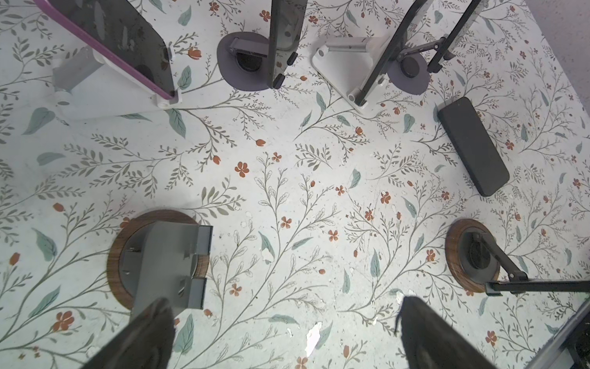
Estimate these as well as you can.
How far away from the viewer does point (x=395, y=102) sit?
39.9 centimeters
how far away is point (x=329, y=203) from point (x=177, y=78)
23.5 centimeters
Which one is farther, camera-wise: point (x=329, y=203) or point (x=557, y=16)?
Point (x=557, y=16)
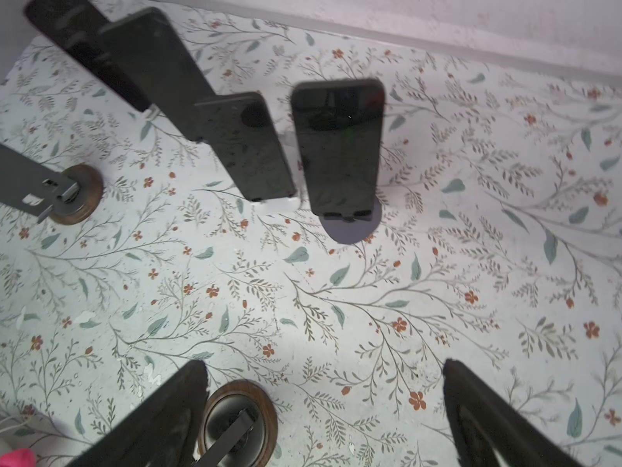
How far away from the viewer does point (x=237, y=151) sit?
28.1 centimeters
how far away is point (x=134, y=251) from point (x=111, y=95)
28.1 centimeters
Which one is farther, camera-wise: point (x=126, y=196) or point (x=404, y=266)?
Point (x=126, y=196)
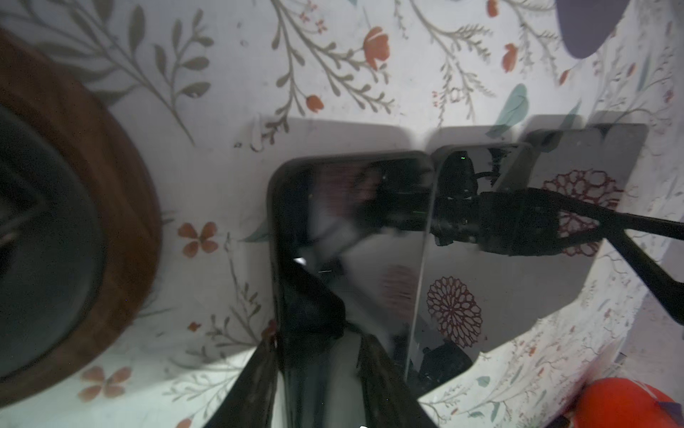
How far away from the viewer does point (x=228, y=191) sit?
7.9 centimeters
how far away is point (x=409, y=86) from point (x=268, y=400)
11.5 centimeters
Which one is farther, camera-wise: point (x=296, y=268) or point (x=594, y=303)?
Point (x=594, y=303)
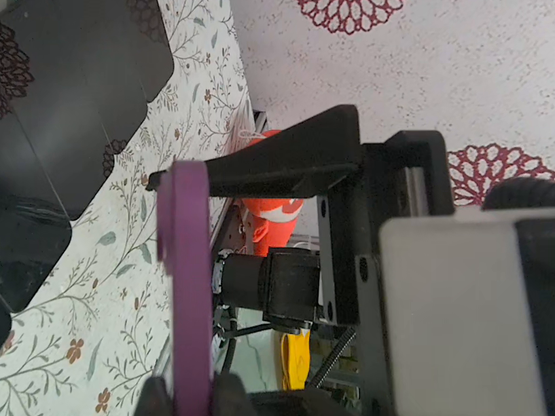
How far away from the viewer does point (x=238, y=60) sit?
66.0 centimeters
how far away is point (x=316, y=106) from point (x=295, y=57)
9.1 centimeters
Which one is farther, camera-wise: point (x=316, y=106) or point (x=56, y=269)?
Point (x=316, y=106)
